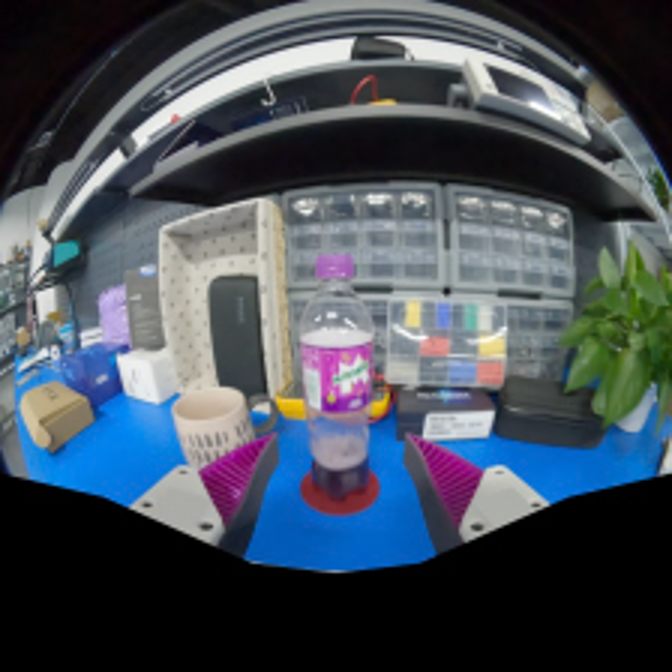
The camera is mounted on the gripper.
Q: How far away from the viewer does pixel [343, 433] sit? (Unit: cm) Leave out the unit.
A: 21
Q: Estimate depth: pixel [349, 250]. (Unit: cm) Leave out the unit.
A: 42
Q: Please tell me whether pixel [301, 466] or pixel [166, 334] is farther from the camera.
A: pixel [166, 334]
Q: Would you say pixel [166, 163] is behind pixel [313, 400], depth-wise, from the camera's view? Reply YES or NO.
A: YES
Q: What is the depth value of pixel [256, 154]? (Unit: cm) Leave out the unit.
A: 34
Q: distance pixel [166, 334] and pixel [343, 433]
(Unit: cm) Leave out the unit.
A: 42
